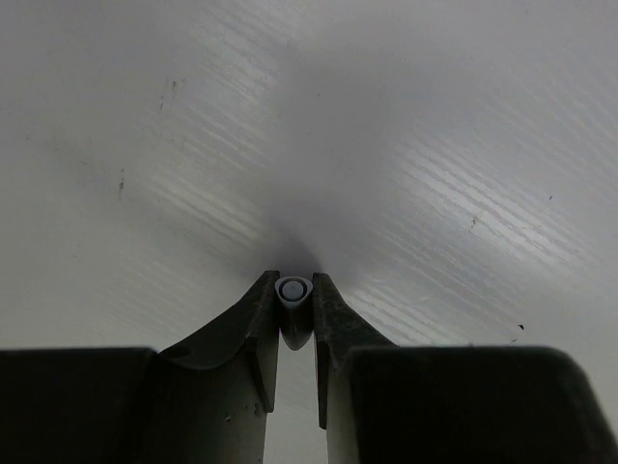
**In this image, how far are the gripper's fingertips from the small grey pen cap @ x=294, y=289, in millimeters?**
27

